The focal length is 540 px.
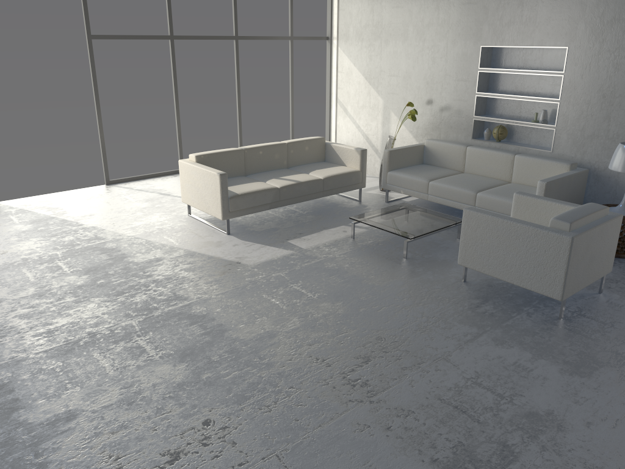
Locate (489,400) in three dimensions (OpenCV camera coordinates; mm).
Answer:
(901, 845, 2761)

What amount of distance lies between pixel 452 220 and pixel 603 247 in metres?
1.44

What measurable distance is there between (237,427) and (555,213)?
2.84 m

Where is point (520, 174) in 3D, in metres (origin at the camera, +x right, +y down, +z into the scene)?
(2.08, -0.59, 5.41)

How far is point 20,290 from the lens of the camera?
3.94m

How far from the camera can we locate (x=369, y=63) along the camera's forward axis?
6.93m

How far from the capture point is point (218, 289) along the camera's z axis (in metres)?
3.98

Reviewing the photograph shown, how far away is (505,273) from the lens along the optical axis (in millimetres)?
3733

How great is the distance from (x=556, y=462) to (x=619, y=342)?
129 cm

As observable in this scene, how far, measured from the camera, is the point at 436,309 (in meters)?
3.69

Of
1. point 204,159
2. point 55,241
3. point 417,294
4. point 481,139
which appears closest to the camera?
point 417,294

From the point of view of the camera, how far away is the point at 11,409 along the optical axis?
2.68 meters

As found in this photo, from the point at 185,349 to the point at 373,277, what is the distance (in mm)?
1609

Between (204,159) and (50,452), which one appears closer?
(50,452)

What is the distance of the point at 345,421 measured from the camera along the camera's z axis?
8.54 feet

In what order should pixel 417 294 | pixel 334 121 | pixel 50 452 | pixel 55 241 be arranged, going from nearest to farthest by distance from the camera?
pixel 50 452
pixel 417 294
pixel 55 241
pixel 334 121

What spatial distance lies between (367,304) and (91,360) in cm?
179

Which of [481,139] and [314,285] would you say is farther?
[481,139]

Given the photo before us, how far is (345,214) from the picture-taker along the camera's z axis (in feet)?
18.6

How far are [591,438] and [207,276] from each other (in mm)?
2764

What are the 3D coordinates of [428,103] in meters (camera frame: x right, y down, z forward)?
(1.37, -1.54, 6.36)

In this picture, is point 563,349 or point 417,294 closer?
point 563,349

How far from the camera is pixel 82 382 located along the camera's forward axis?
289cm
